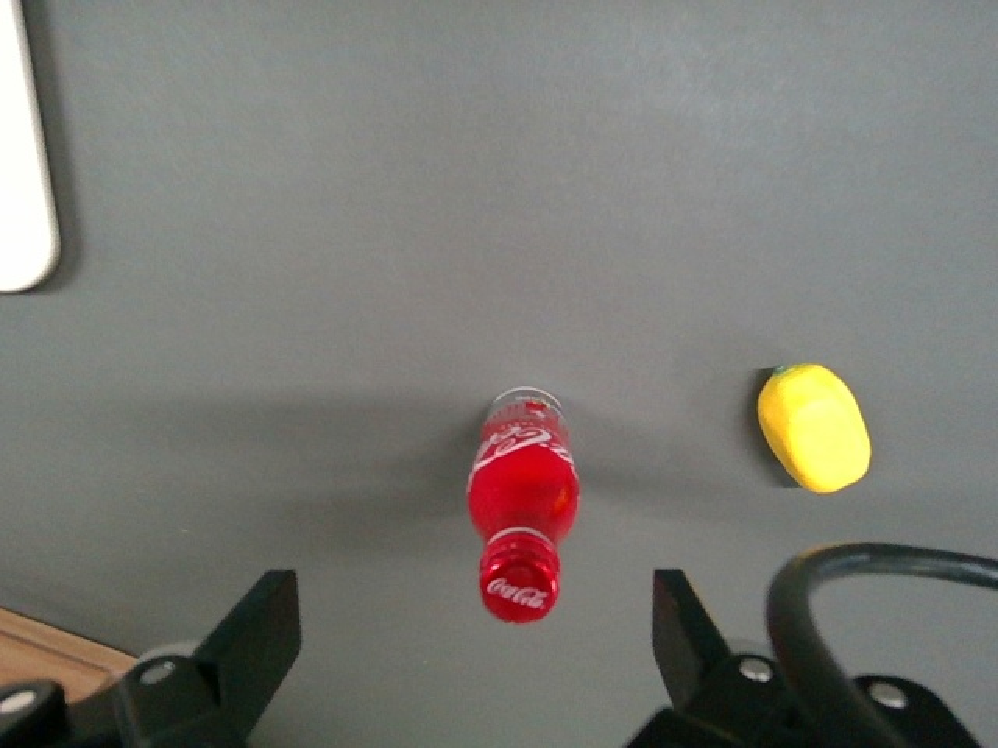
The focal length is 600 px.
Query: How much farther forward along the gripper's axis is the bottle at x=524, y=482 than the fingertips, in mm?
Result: 75mm
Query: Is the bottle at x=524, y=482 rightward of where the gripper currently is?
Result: Yes
